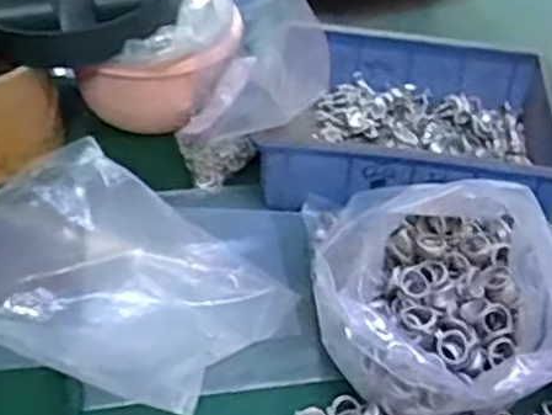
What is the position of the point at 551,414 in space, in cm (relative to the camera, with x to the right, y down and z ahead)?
(16.7, 12.5, 45.5)

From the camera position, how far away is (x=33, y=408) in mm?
461

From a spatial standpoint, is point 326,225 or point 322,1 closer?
point 326,225

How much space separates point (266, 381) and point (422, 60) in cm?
32.7

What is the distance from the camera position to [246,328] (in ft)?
1.673

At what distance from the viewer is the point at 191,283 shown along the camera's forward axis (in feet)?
1.719

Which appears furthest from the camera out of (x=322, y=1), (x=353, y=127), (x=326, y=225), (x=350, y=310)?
(x=322, y=1)

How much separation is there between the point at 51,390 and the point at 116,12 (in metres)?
0.276

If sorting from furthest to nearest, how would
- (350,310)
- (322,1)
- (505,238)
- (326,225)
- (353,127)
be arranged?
1. (322,1)
2. (353,127)
3. (326,225)
4. (505,238)
5. (350,310)

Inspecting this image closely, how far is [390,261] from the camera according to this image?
1.632ft

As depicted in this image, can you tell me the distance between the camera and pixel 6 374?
0.477 metres

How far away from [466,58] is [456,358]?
1.023ft

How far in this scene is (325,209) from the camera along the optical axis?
1.908ft

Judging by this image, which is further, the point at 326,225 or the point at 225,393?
the point at 326,225

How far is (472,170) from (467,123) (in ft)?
0.426

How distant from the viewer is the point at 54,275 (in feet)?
1.708

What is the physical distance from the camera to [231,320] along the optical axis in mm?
515

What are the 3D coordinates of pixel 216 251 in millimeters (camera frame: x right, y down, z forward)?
(-39, 30, 530)

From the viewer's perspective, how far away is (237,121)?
57.8cm

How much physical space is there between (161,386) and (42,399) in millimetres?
72

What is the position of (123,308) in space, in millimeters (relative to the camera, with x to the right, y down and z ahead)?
(-96, 64, 507)

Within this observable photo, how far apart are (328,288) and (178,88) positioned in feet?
0.821

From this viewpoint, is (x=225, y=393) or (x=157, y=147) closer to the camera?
(x=225, y=393)
